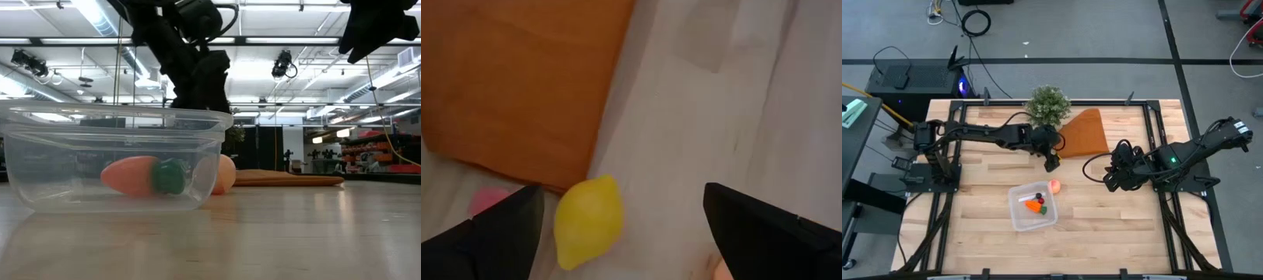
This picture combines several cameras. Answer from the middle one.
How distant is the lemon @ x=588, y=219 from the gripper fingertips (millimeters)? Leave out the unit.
64
